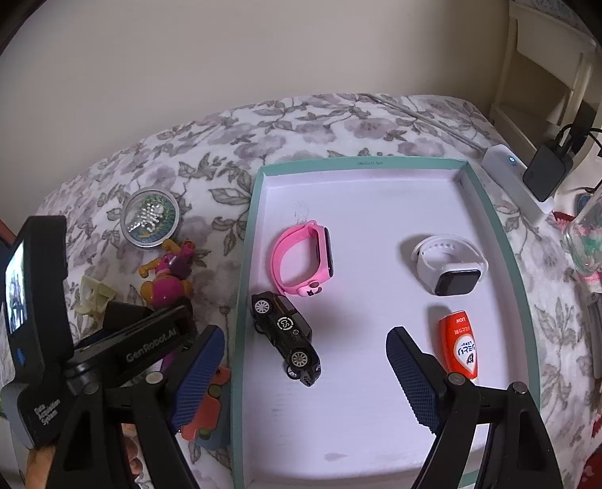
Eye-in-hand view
Find the distance between pixel x=472, y=261 and the camera. Report lengths in centimetres.
Answer: approximately 16.0 cm
Which object lies further away from the lens, pixel x=308, y=245 or pixel x=406, y=305?
Answer: pixel x=308, y=245
How big is the depth gap between pixel x=477, y=287 and pixel x=386, y=442? Report lengths in centimetres.
Answer: approximately 4.9 cm
Can you tell how far pixel x=238, y=429 is from the camera? Report lengths in centimetres.
Answer: approximately 12.6 cm
In this picture, how far from the camera is pixel x=345, y=252? Report lengths in centimetres.
Answer: approximately 21.0 cm
How far is pixel x=345, y=252 away from pixel x=472, y=261? Report lengths in centimetres.
Answer: approximately 11.0 cm
Pixel x=477, y=287 and pixel x=308, y=245: distance? Report lengths in centimetres.
Answer: approximately 16.1 cm
